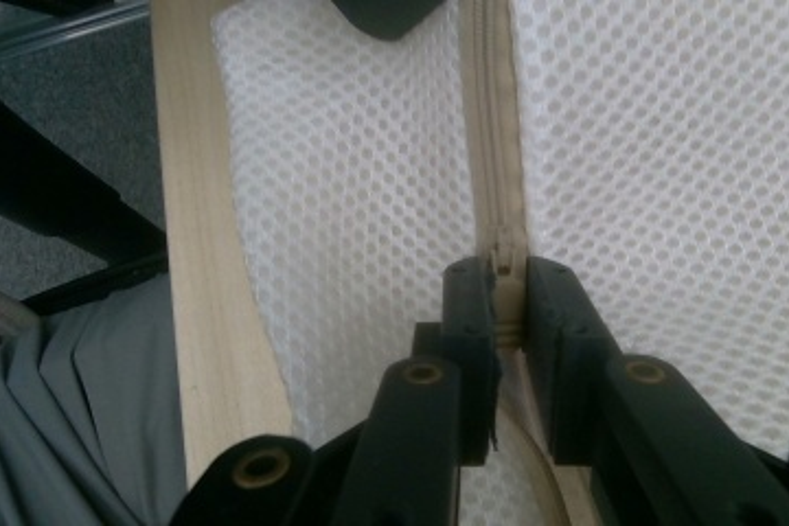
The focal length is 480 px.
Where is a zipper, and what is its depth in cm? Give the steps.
Position in the image: (489, 93)
Endpoints: (471, 175), (519, 172)
Size in the image = √((519 - 471)² + (175 - 172)²) = 48 px
Actual size ≈ 1.0 cm
Distance = focal length · actual size / size in the image = 480 · 1.0 / 48 = 10.0 cm
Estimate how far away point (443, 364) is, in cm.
6.8
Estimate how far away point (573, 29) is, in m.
0.12
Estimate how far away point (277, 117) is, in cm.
13.2
